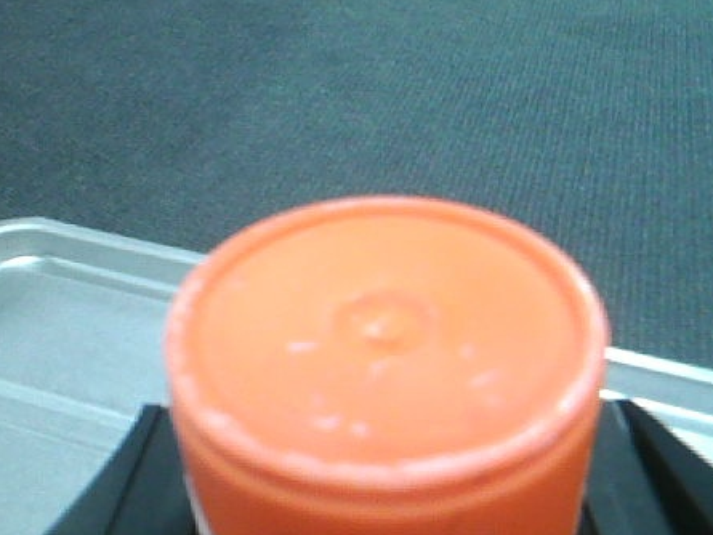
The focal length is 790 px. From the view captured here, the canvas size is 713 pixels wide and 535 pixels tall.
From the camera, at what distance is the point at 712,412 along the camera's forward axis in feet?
0.567

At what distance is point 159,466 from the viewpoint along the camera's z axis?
97 mm

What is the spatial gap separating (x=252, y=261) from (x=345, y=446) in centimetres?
2.5

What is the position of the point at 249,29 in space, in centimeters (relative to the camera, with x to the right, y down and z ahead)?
(-4.4, -9.9, 32.8)

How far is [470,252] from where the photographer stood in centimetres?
8.9

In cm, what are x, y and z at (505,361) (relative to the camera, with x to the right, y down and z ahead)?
(1.5, 0.9, 7.9)

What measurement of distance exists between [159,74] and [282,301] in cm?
23.5

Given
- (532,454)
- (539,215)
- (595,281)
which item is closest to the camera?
(532,454)

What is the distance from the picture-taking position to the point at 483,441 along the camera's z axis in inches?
2.74

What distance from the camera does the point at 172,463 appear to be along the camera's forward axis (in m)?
0.098

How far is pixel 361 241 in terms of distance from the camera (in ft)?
0.299

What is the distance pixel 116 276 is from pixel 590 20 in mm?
244

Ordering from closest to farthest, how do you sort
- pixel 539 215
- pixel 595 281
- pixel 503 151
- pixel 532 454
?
pixel 532 454 → pixel 595 281 → pixel 539 215 → pixel 503 151

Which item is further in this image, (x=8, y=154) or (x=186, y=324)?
(x=8, y=154)

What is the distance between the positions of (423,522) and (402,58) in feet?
0.872

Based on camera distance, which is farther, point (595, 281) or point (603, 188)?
point (603, 188)

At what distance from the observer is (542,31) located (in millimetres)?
336

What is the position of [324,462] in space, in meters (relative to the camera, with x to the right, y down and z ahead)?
(-0.003, 0.017, 0.070)

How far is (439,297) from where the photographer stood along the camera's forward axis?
0.276ft

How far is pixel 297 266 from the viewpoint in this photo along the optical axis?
87 millimetres

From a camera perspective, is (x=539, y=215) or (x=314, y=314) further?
(x=539, y=215)

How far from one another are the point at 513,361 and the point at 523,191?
17.1 centimetres

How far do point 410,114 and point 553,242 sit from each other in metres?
0.081
